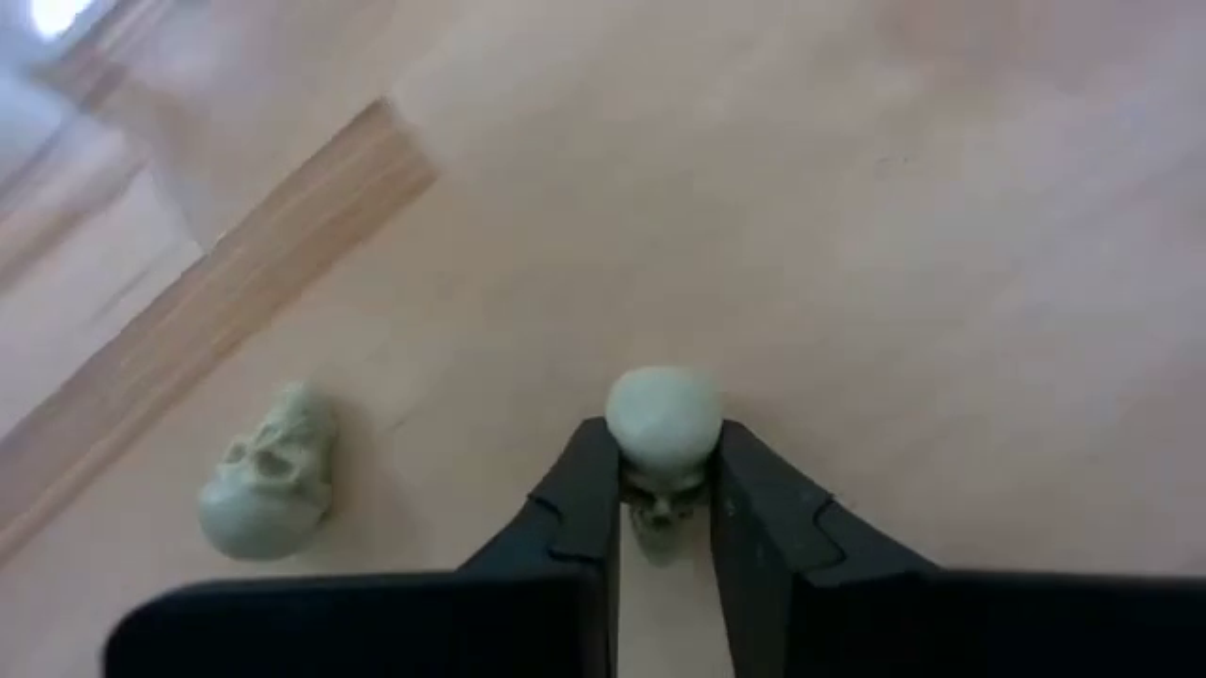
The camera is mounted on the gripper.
Teleop here, how wide is the small tan-grey skull @ [266, 492] so I can set the jaws, in centimeters? Digits only. 2.4
Estimate depth: the small tan-grey skull @ [266, 492]. (in centimeters) Digits only. 11.5
